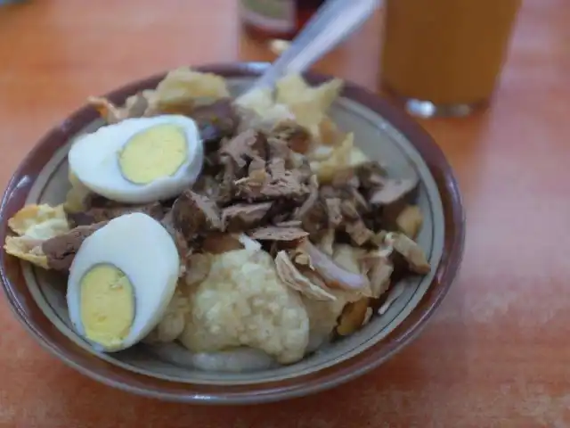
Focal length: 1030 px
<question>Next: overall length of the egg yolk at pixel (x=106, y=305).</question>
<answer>About 3.1 centimeters.</answer>
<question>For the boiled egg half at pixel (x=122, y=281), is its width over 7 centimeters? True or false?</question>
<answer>False.</answer>
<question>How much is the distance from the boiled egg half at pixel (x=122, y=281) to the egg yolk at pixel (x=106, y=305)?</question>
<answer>About 1.1 centimeters.</answer>
